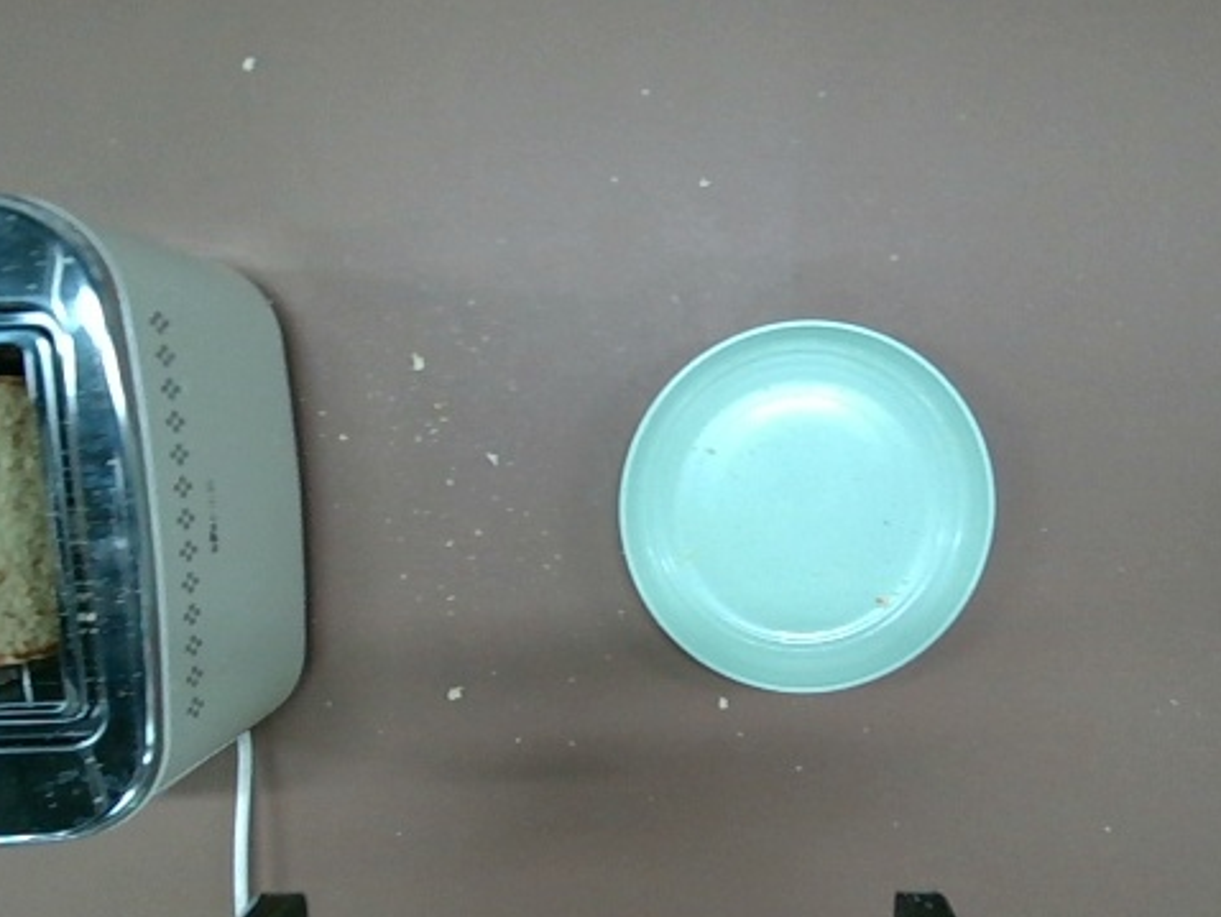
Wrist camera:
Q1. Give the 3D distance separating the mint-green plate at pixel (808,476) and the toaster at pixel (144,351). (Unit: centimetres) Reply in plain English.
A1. The distance separating the mint-green plate at pixel (808,476) and the toaster at pixel (144,351) is roughly 32.4 cm.

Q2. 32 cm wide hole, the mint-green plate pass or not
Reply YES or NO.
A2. YES

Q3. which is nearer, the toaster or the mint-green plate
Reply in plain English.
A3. Checking the toaster against the mint-green plate, the one with less depth is the toaster.

